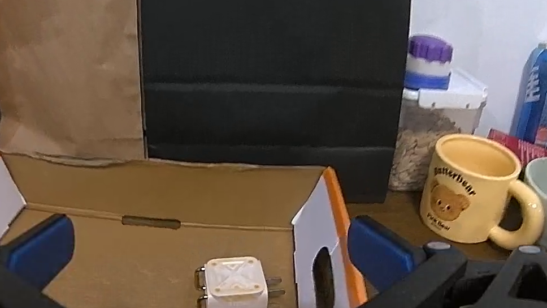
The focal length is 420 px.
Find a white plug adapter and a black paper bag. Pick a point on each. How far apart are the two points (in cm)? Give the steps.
White plug adapter: at (236, 289), depth ≈ 27.6 cm
Black paper bag: at (273, 33), depth ≈ 37.3 cm
Gap across the image ≈ 19.9 cm
Depth gap = 37.3 - 27.6 = 9.7 cm
Straight-line distance = sqrt(gap across the image^2 + depth gap^2) = sqrt(19.9^2 + 9.7^2) = 22.1 cm
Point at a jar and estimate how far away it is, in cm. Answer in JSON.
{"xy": [437, 118], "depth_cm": 39.2}
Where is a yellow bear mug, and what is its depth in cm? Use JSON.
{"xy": [473, 197], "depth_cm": 32.6}
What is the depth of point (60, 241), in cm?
11.9
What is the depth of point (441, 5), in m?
0.454
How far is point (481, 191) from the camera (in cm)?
32.1
